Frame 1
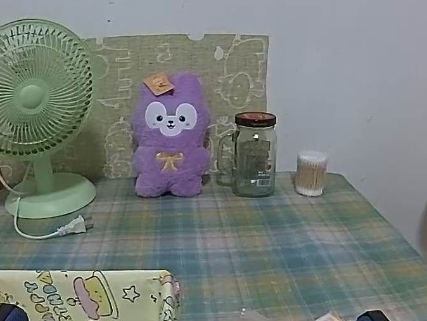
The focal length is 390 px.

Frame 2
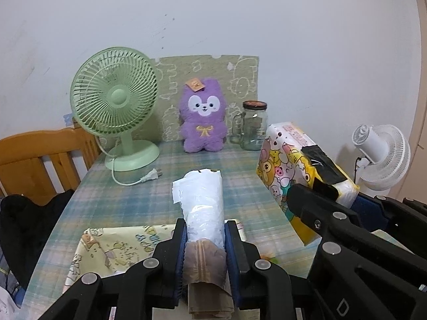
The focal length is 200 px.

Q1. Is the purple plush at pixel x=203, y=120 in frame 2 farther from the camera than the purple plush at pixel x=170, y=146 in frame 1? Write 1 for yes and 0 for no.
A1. 0

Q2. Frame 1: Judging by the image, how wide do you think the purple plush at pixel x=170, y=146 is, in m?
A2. approximately 0.132 m

